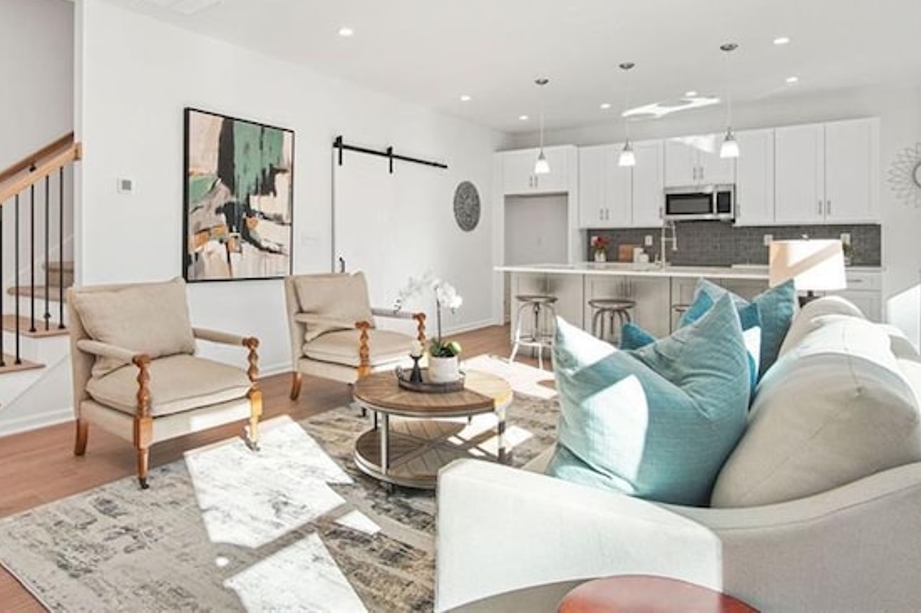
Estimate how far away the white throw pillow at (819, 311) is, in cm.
218.9
